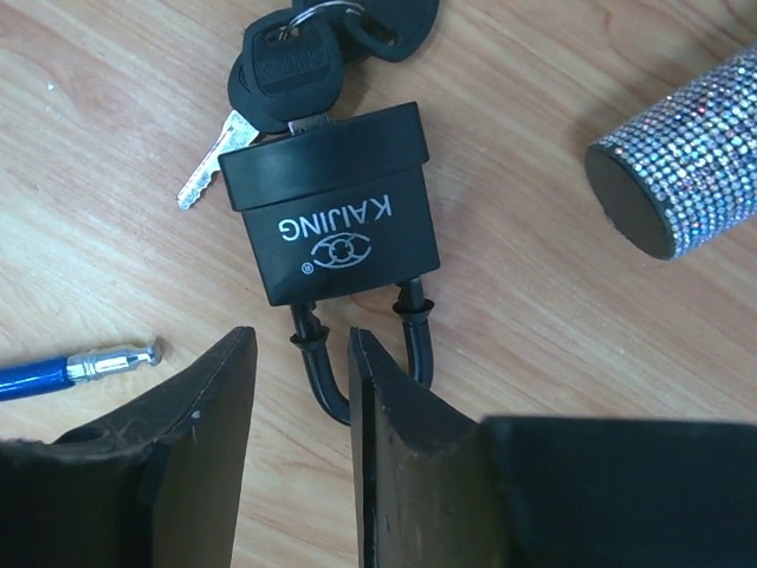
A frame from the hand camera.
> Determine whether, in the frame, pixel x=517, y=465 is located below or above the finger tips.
below
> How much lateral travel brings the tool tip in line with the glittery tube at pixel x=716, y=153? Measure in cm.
right 10.2
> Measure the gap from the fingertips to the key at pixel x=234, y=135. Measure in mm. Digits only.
67
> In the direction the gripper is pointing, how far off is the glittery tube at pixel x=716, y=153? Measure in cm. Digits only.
2.0
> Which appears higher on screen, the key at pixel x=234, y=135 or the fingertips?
the key at pixel x=234, y=135
